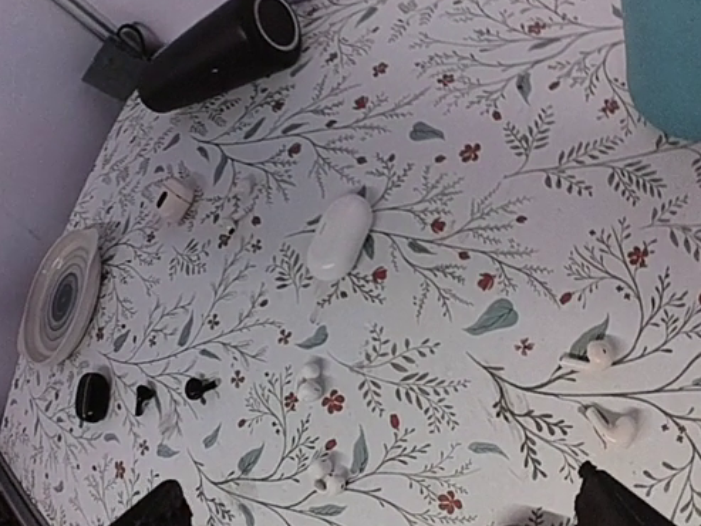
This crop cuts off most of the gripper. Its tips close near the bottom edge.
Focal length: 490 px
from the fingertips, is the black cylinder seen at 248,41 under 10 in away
no
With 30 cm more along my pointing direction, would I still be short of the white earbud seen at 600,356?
no
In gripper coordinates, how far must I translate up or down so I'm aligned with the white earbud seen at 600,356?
2.4 in down
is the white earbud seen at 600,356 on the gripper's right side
yes
